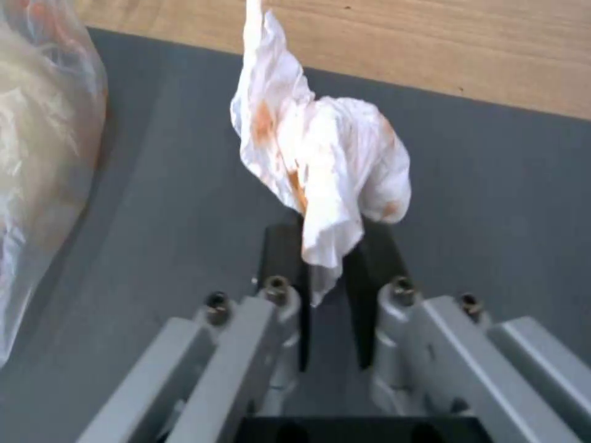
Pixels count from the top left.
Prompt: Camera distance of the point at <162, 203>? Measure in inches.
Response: It's about 4.6in away.

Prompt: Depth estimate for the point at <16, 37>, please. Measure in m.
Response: 0.098m from the camera.

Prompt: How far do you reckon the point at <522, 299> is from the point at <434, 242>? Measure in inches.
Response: 1.5in or so.

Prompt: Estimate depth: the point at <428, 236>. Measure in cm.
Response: About 12.1cm.

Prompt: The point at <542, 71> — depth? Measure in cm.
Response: Looks like 17.1cm.

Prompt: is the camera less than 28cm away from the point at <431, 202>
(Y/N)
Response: Y

